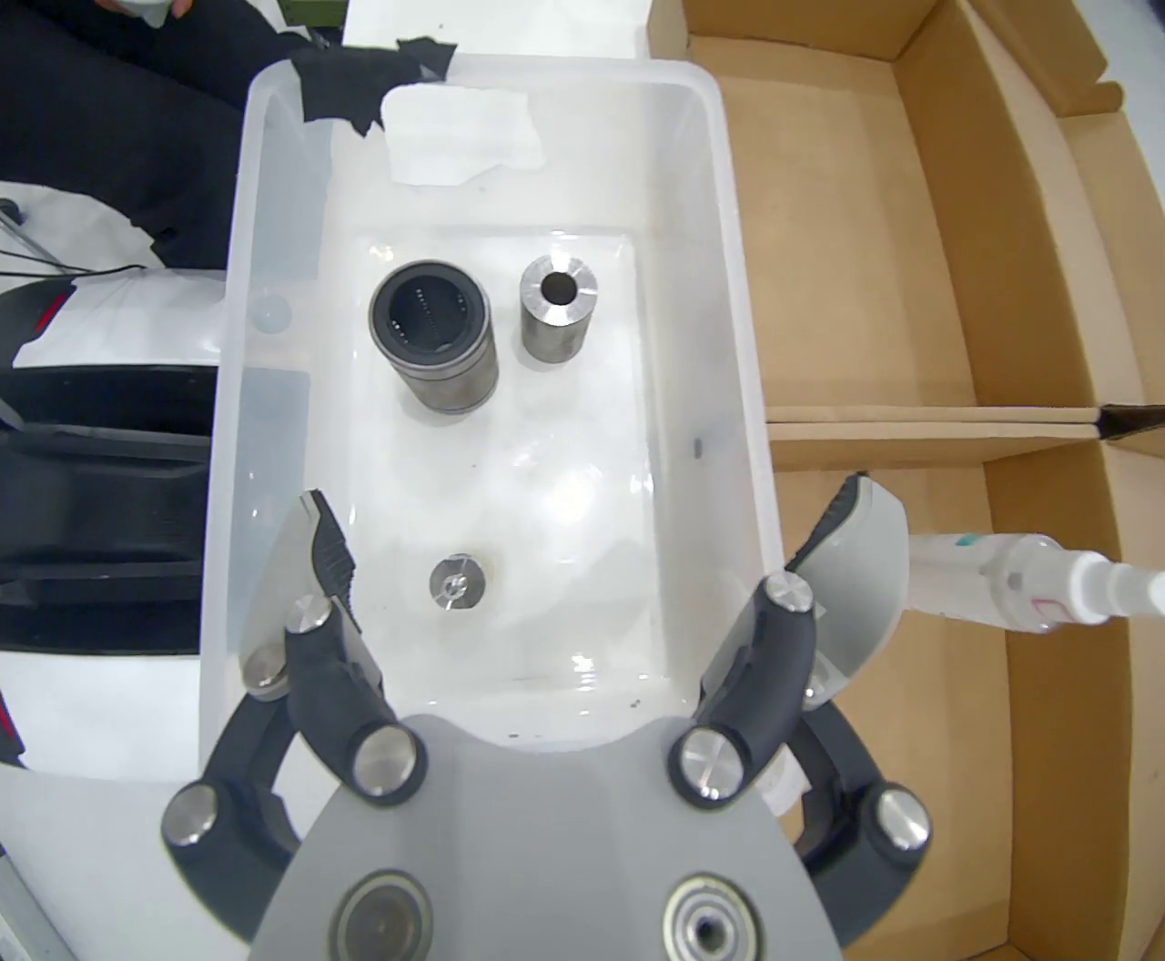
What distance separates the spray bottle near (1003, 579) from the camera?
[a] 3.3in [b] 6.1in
[b]
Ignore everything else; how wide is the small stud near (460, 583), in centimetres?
2.5cm
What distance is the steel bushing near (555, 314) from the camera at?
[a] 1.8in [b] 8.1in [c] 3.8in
[b]
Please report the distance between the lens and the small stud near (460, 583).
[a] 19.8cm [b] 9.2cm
[a]
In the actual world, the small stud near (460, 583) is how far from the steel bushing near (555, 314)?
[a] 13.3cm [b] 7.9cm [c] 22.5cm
[a]
